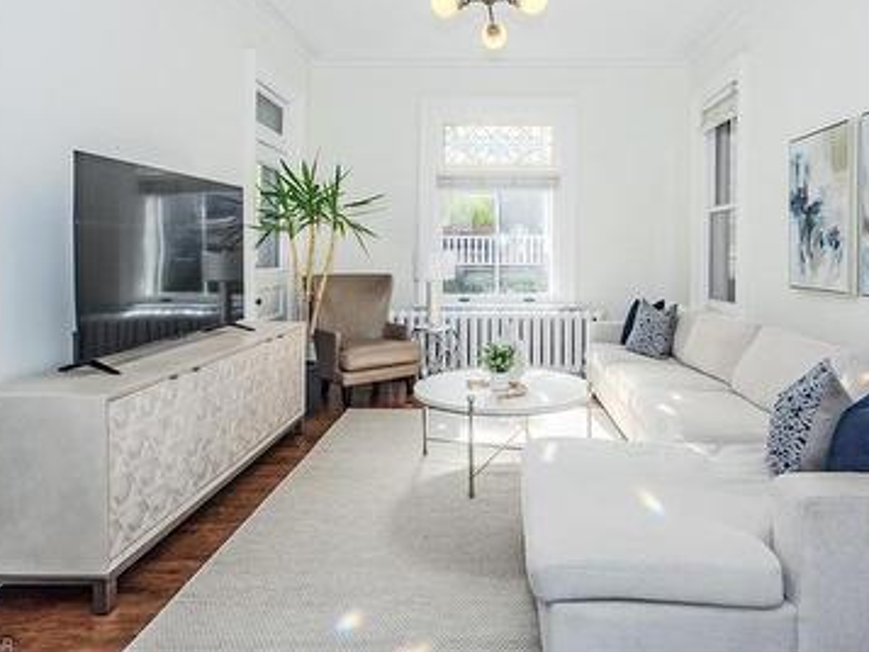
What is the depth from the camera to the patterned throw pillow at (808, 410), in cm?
217.0
